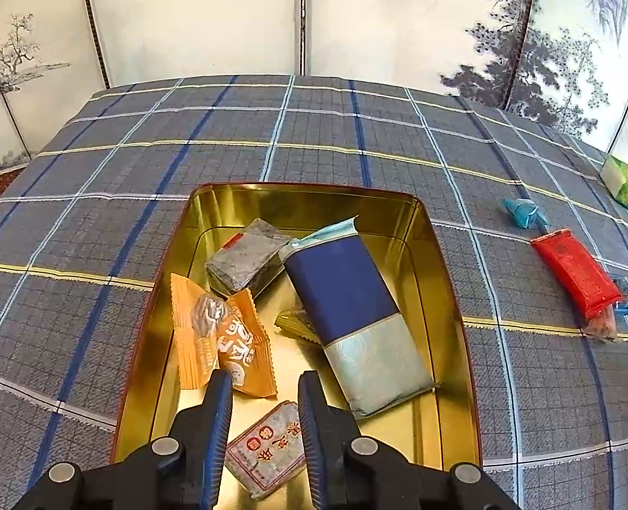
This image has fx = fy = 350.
point (146, 272) z-depth (mm) ... 252
camera depth of point (174, 17) (mm) ... 598
point (118, 44) range from camera (mm) ... 629
point (128, 231) observed depth (mm) ... 282
camera-nearest of point (55, 476) and point (80, 208) ... point (55, 476)
point (40, 118) distance from lens (mm) ... 788
